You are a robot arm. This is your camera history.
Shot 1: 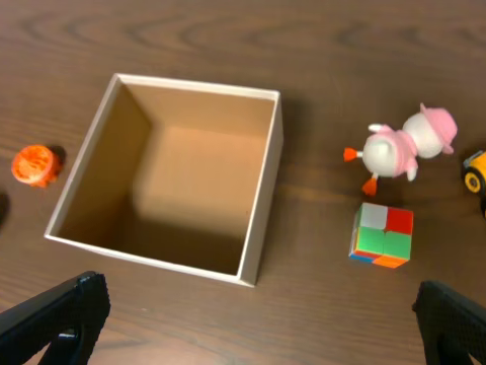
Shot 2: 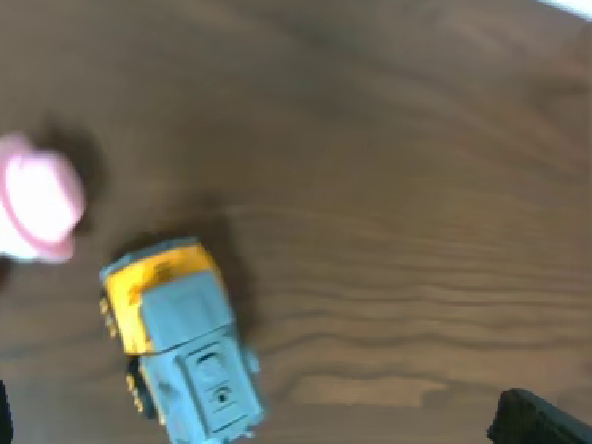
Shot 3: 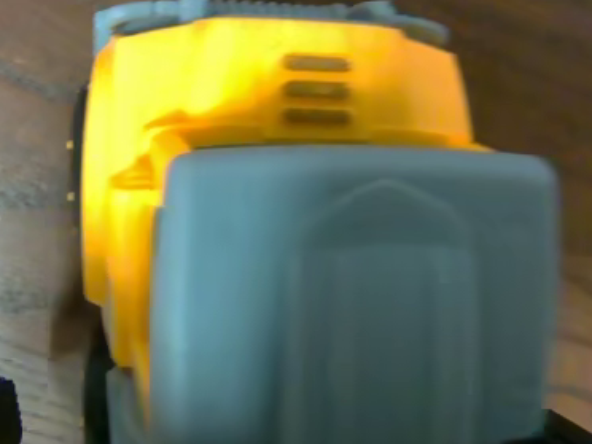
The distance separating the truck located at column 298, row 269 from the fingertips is 6 cm.
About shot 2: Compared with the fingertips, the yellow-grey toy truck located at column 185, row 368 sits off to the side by 3 cm to the left.
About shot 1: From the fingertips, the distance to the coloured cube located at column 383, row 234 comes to 25 cm.
